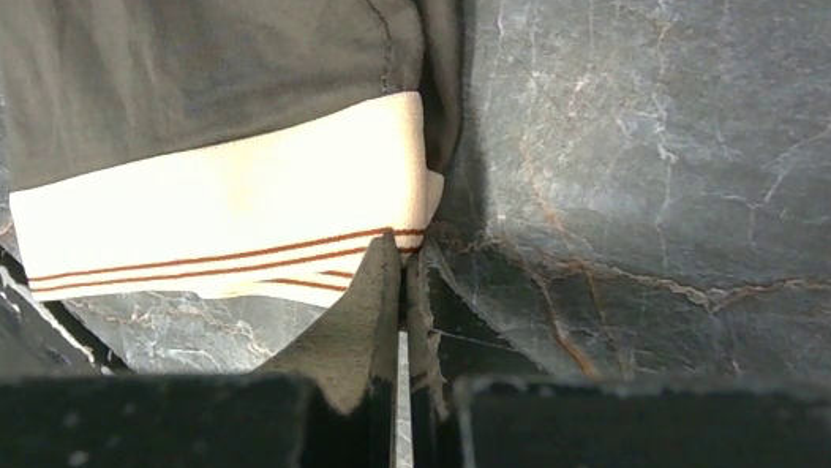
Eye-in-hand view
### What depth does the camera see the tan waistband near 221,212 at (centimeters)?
Maybe 17.6 cm.

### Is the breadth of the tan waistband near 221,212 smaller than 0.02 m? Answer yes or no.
no

